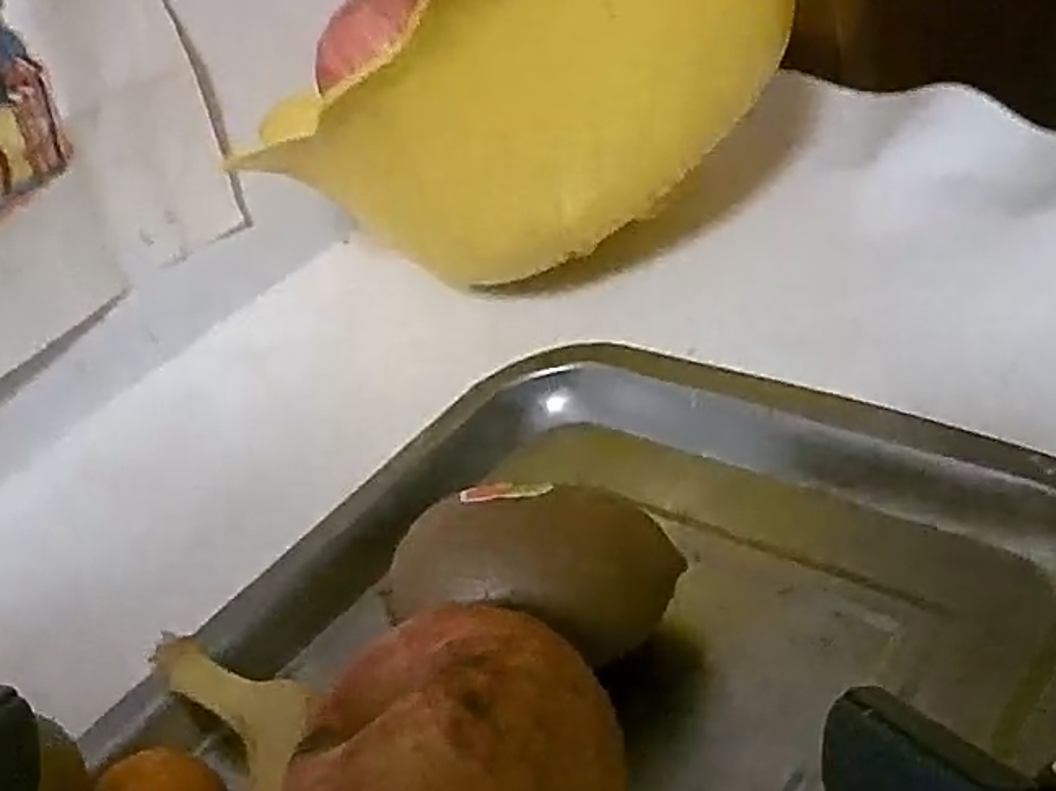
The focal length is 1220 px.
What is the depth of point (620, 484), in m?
0.33
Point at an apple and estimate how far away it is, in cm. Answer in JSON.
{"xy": [467, 783], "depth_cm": 18.6}
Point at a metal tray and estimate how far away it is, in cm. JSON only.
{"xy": [907, 425], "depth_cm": 28.6}
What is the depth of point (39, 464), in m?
0.43
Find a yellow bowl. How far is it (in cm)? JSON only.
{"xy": [581, 100], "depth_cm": 33.6}
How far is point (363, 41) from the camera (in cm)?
42.3
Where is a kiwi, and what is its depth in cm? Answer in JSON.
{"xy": [532, 572], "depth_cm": 24.8}
